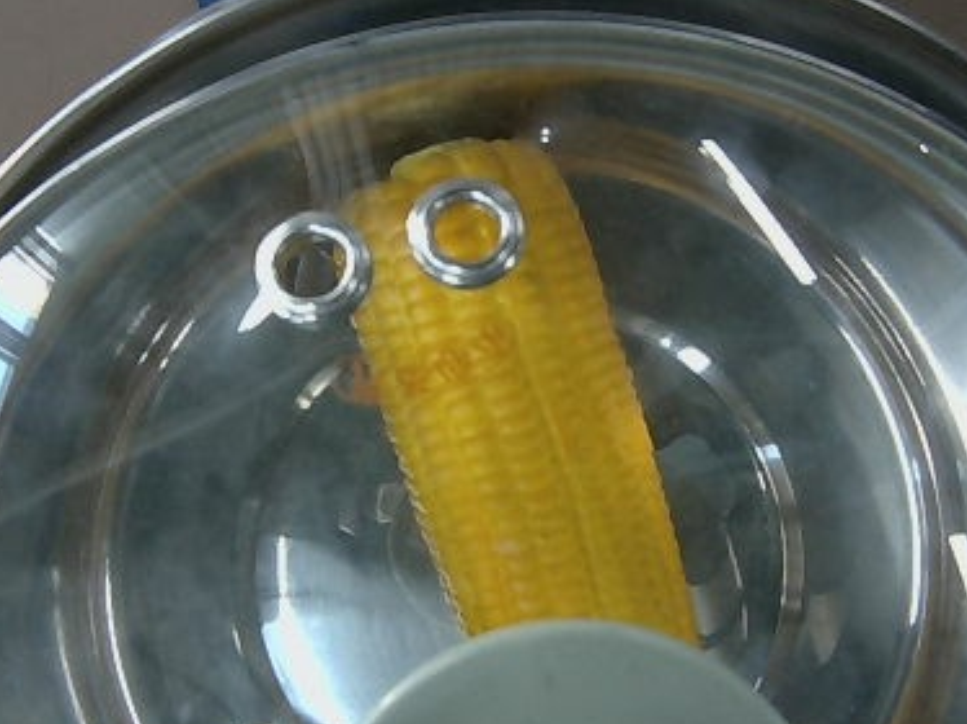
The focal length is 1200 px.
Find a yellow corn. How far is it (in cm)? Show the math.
Location: (505, 386)
Edges: (396, 447), (630, 374)
Size in pixels = √((630 - 396)² + (447 - 374)²) = 245 px
Actual size ≈ 4.8 cm
Depth = focal length × actual size / size in pixels = 1200 × 4.8 / 245 = 23.5 cm
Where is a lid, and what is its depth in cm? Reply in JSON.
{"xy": [107, 572], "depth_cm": 24.4}
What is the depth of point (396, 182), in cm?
22.1
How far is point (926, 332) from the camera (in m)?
0.239
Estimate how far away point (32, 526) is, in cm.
20.7
